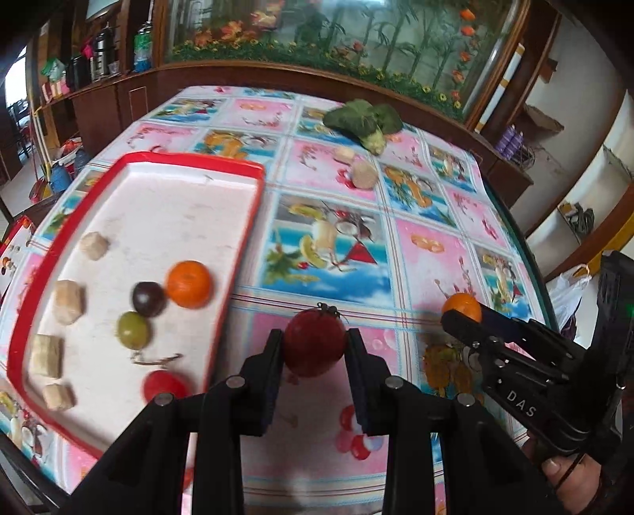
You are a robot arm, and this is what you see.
Please report the distance between the lens and the surface at column 308, row 265. Answer: ~219 mm
How far back from the lens is the surface at column 462, row 346? Answer: ~209 mm
Report the point-to-point distance between the surface at column 339, row 440 and the surface at column 293, row 420. Answer: ~36 mm
